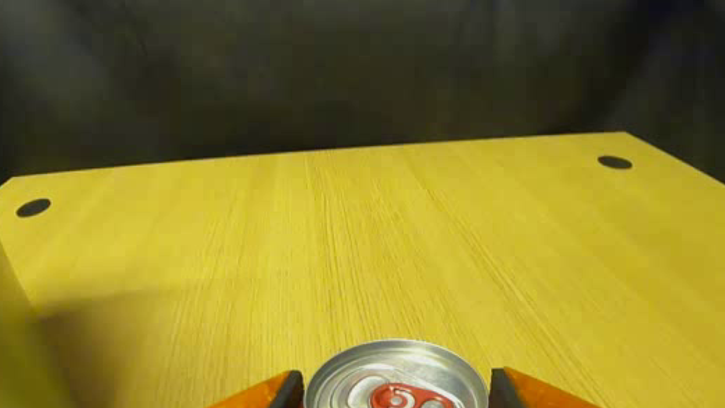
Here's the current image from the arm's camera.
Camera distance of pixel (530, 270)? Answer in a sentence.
From the viewpoint of this photo, pixel (530, 270) is 13 in away.
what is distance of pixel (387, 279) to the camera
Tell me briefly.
Pixel (387, 279) lies at roughly 14 in from the camera.
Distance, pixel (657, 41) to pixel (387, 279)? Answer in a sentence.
Pixel (387, 279) lies at a distance from pixel (657, 41) of about 26 in.
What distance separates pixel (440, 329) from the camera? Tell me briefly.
By my estimate, pixel (440, 329) is 11 in from the camera.
